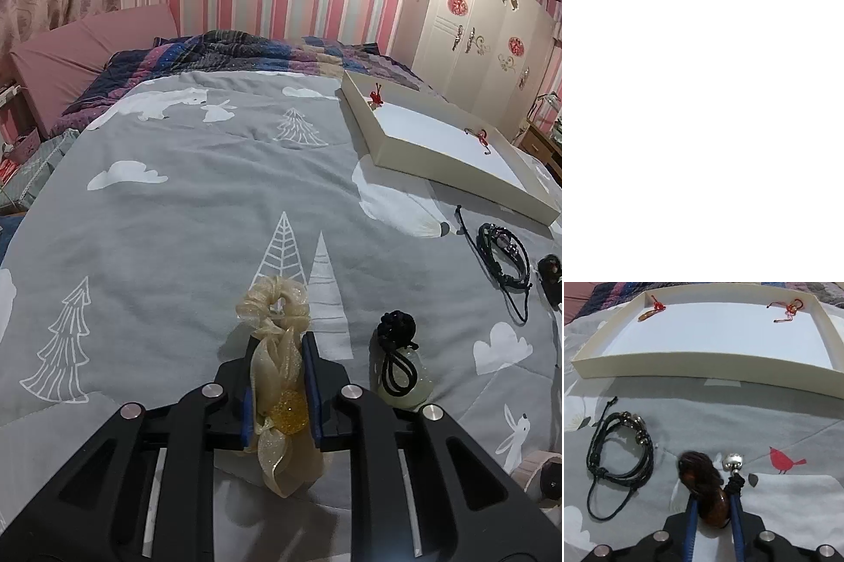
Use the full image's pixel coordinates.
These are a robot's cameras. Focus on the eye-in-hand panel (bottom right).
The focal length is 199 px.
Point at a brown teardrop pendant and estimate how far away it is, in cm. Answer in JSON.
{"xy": [712, 503], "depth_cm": 11.1}
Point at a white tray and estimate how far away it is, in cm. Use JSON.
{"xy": [712, 371], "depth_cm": 18.1}
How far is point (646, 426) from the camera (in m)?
0.171
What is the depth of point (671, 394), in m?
0.186
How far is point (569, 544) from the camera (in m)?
0.123
